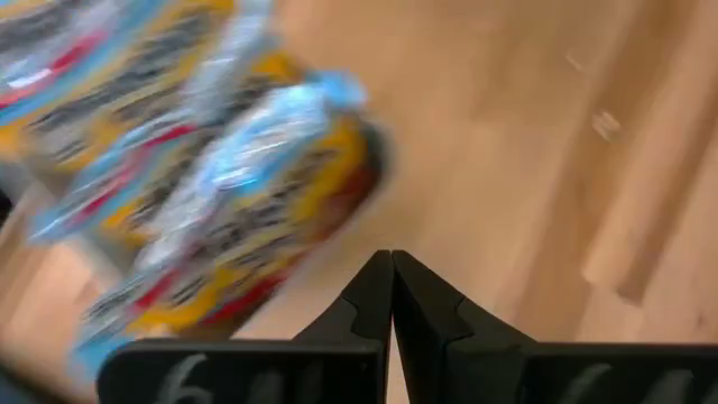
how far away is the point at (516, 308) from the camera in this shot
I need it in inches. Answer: approx. 9.3 inches
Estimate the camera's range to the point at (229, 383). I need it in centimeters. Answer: approx. 3.6 centimeters
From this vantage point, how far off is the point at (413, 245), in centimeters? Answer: approx. 24.1 centimeters
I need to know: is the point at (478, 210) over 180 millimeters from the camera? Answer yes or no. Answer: yes
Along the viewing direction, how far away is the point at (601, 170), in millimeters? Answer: approx. 246 millimeters
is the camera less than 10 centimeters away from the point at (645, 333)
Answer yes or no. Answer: no
